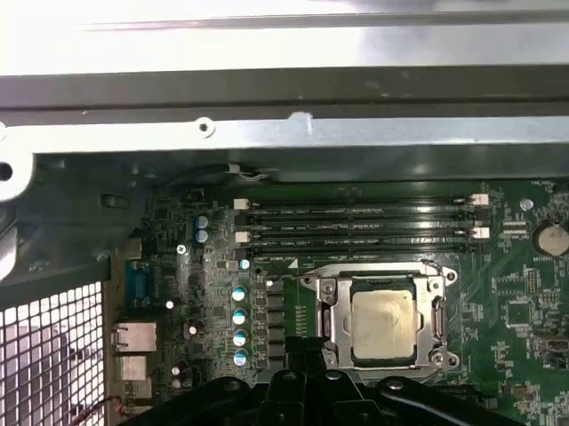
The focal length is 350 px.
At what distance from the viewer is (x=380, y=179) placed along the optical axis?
223 millimetres

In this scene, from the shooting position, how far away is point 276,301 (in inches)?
8.84

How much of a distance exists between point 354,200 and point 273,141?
15.5 centimetres

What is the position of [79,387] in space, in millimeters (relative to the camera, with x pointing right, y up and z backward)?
(-99, -83, -170)

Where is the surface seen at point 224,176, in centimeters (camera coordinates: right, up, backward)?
(-3.3, 2.3, -20.2)

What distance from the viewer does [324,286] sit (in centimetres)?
22.4

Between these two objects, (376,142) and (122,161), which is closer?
(376,142)

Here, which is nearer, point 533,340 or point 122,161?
point 122,161

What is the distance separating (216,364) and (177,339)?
0.030 m

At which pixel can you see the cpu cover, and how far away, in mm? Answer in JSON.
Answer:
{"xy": [327, 311], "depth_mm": 226}

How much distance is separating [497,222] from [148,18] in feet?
0.934

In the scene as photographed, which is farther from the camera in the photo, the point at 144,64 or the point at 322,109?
the point at 144,64

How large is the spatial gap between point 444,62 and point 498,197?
4.18 inches

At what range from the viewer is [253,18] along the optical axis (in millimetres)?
258

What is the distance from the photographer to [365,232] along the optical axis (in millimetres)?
230

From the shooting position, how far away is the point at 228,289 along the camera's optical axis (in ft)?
0.756

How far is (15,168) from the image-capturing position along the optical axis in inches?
3.36

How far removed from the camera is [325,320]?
8.89 inches
